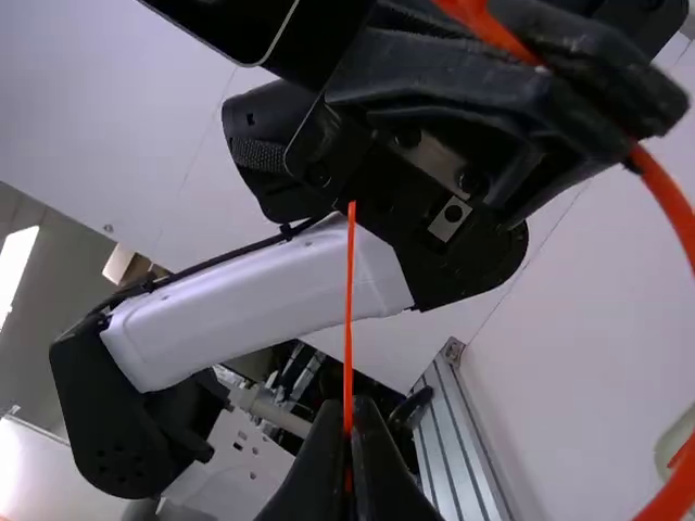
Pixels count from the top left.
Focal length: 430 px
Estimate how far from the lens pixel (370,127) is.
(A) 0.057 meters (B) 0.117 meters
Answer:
(B)
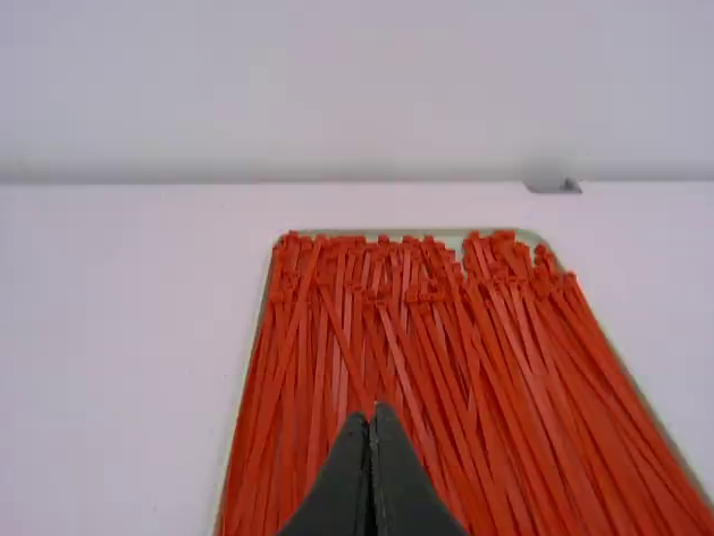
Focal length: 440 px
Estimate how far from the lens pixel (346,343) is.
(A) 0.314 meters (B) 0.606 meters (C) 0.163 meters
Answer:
(A)
